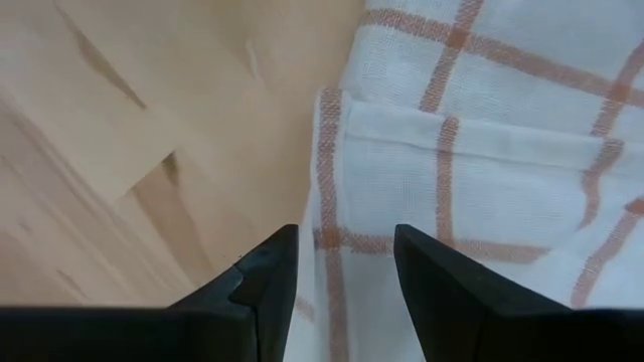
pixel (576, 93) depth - 13 centimetres
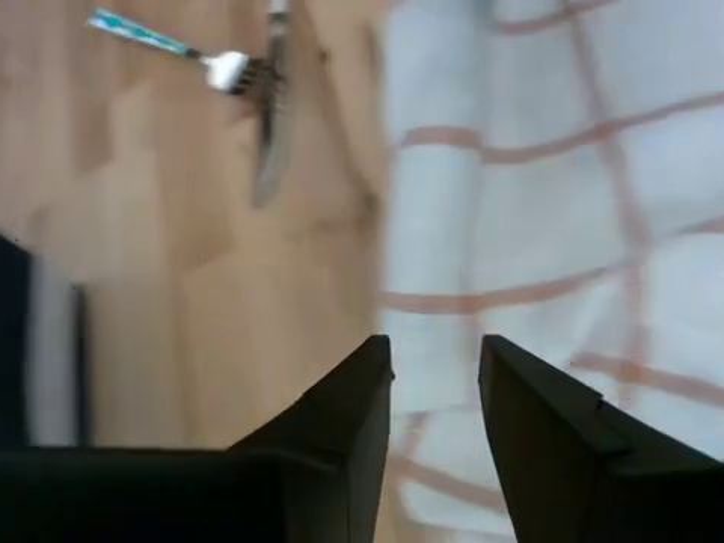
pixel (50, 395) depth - 27 centimetres
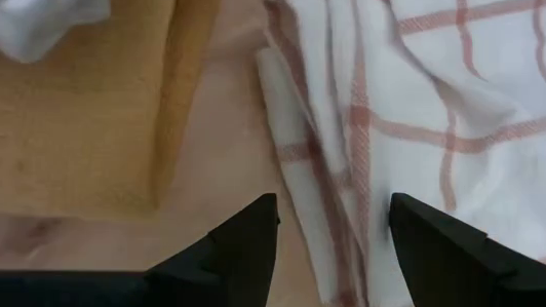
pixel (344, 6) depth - 12 centimetres
